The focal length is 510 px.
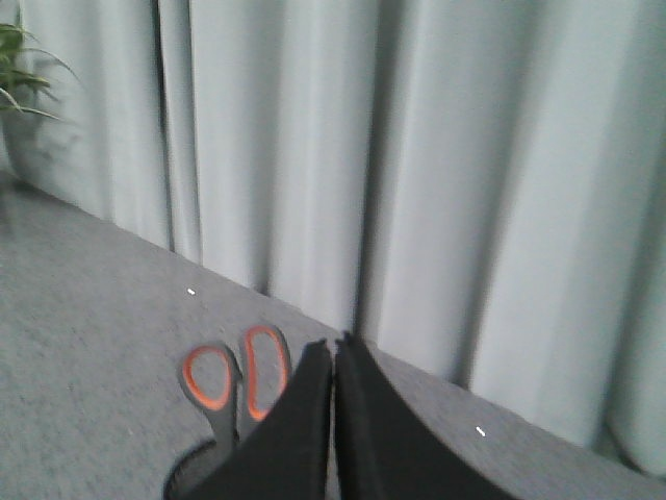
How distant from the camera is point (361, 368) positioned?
0.10 metres

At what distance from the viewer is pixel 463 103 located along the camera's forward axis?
18.08 inches

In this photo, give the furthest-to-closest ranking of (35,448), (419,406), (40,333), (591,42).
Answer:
1. (40,333)
2. (419,406)
3. (35,448)
4. (591,42)

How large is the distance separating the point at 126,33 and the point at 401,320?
0.51 m

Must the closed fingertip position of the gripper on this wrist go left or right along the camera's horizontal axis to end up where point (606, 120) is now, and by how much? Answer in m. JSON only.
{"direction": "right", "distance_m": 0.204}

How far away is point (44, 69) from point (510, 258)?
2.602ft

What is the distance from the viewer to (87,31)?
741 mm

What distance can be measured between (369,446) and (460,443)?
46.5 cm

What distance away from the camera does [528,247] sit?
0.47 m

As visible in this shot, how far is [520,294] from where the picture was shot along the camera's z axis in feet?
1.59

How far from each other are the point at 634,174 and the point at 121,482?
484 mm

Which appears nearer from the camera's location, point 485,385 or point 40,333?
point 485,385

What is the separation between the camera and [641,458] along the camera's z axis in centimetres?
49.8

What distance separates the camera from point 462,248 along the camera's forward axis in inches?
20.27

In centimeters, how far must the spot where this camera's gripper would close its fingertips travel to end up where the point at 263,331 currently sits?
26.3

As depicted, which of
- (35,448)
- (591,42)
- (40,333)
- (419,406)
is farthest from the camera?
(40,333)

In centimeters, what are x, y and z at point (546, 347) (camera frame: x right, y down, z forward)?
(19.6, 10.1, 47.9)

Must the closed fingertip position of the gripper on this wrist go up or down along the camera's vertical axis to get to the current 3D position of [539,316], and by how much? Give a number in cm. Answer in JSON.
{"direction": "down", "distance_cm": 3.9}

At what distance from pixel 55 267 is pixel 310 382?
754 millimetres

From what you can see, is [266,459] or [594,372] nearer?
[266,459]

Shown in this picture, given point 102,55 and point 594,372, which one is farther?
point 102,55

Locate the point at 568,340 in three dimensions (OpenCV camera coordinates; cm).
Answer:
(21.0, 9.1, 46.5)

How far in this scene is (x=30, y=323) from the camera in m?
0.61

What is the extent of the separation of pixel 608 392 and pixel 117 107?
727 millimetres

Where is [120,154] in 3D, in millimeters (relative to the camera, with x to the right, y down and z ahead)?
(-336, -131, 795)

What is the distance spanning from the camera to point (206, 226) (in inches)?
28.28

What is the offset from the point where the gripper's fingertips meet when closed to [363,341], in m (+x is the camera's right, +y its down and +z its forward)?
(0.033, 0.096, 0.519)
